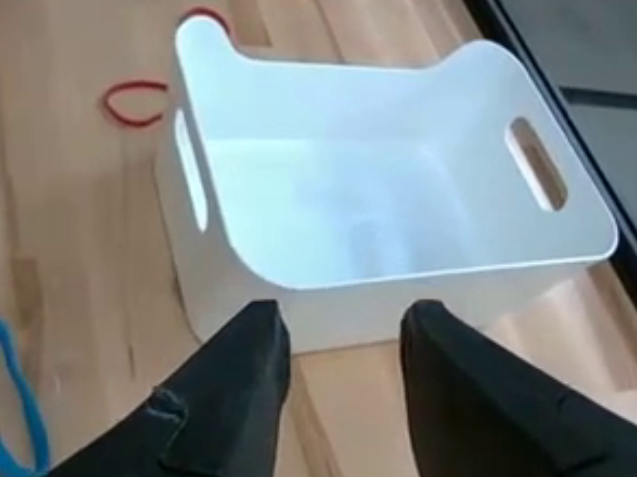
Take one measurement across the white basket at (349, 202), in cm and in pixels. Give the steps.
Real size ≈ 21.4 cm
Opposite edges: (157, 176), (608, 214)
Size in pixels = sqrt((608 - 157)^2 + (214 - 176)^2) = 453 px
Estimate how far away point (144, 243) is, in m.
0.33
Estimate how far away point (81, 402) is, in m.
0.28
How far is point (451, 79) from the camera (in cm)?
39.2
